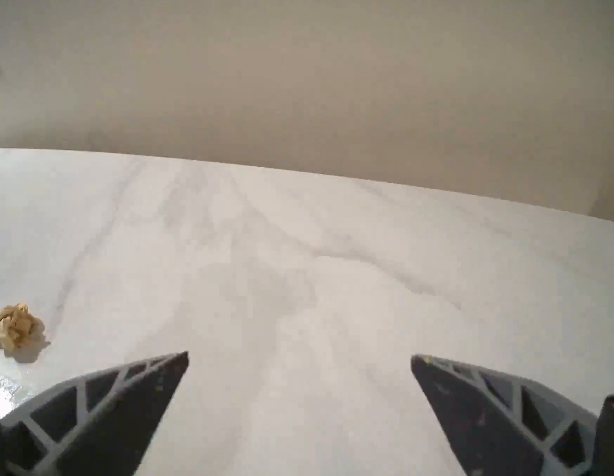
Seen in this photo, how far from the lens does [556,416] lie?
0.063 metres

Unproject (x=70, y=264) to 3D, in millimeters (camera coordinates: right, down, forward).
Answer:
(-352, 36, 475)

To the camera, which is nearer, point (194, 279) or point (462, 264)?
point (194, 279)

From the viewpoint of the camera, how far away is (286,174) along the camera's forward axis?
810 millimetres

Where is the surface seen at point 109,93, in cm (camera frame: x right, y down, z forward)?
(-63.0, -46.9, 103.7)

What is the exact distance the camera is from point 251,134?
1.003m

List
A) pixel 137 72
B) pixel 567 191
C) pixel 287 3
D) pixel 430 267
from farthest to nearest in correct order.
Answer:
pixel 137 72 > pixel 567 191 > pixel 287 3 > pixel 430 267

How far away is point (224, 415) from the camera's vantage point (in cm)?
28.2

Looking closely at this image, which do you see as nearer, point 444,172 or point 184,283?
point 184,283

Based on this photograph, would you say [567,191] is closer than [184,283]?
No

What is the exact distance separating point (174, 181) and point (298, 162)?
0.383m

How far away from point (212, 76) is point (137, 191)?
434 millimetres

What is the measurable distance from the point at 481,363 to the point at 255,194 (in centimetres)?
51.6

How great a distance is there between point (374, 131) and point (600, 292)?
0.651 m

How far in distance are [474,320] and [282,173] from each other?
55.7 cm

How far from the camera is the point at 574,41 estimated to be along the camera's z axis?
0.698m

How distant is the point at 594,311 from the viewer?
404mm

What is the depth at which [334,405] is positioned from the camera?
29.4cm

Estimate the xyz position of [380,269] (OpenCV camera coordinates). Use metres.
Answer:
(0.104, 0.043, 0.481)

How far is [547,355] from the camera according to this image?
1.122ft

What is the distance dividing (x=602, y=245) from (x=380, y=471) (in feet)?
1.980

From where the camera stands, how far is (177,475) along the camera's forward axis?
0.234 m

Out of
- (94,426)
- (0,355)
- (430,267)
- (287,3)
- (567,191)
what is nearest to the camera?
(94,426)
